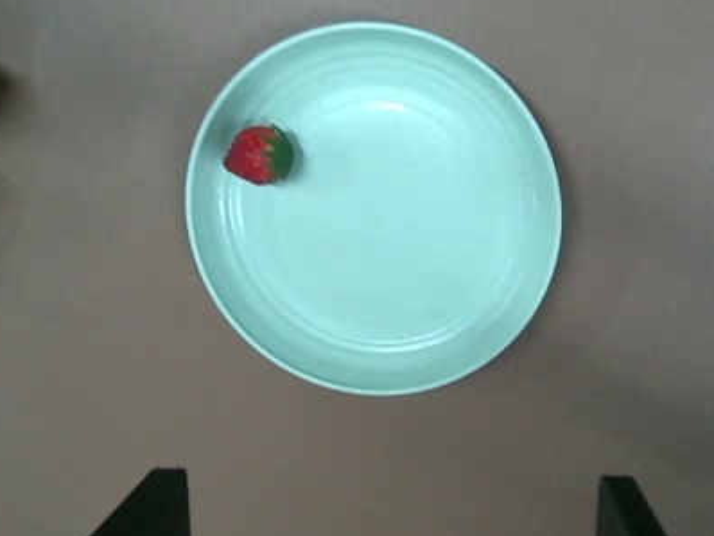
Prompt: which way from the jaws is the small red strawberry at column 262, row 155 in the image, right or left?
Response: left

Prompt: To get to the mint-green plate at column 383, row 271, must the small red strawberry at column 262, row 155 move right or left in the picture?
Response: right

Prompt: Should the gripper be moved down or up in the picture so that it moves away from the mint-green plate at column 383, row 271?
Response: down

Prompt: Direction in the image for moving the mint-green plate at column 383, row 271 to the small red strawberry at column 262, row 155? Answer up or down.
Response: up

